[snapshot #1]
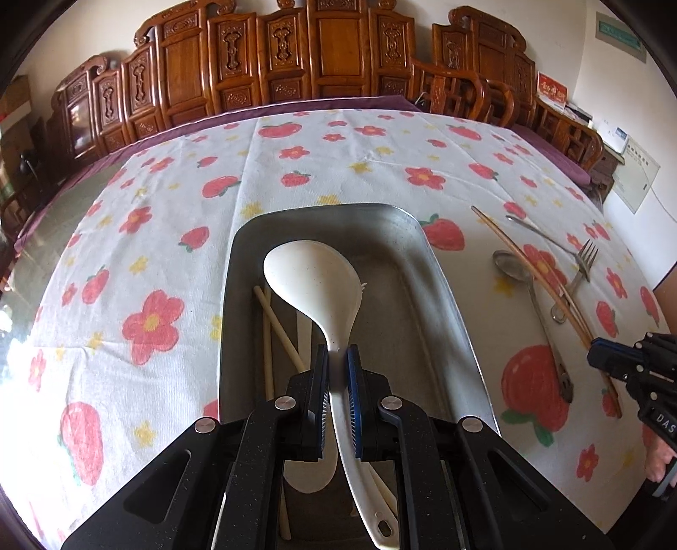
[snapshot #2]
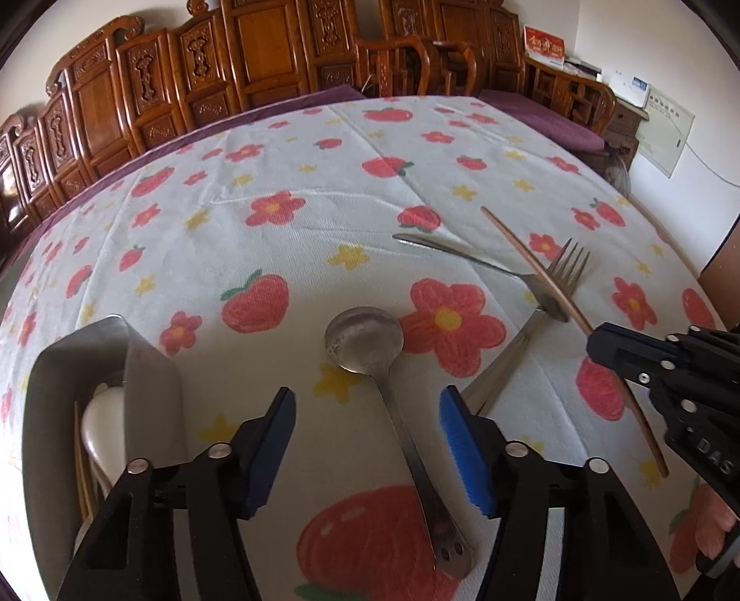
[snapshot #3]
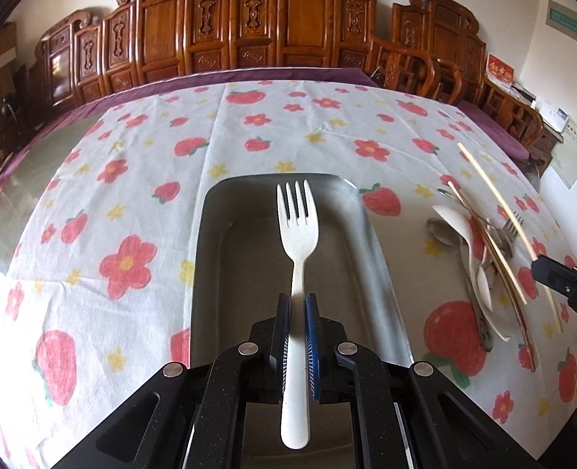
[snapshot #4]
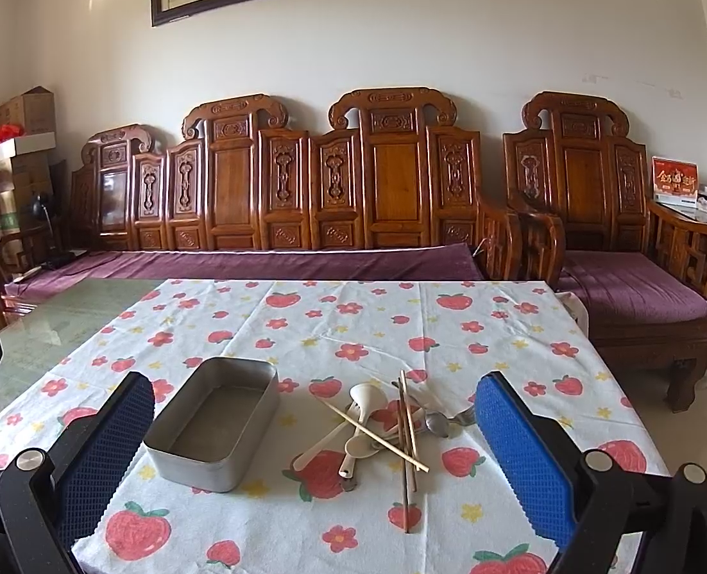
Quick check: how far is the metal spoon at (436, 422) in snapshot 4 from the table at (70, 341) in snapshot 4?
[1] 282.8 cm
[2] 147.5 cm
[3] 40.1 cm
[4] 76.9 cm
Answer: 4
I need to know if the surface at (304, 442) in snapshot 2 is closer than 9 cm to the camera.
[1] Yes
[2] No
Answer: 2
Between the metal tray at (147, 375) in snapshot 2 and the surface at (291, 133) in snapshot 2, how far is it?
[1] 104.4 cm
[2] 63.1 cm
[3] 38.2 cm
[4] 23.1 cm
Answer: 3
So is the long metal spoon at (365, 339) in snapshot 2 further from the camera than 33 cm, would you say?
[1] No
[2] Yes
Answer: 1
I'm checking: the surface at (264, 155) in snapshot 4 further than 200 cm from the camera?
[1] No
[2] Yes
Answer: 1
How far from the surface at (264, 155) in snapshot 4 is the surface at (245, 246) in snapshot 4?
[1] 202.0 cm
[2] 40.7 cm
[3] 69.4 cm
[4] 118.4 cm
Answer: 2
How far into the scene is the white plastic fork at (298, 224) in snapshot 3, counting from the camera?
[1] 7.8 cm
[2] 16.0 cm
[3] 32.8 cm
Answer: 2
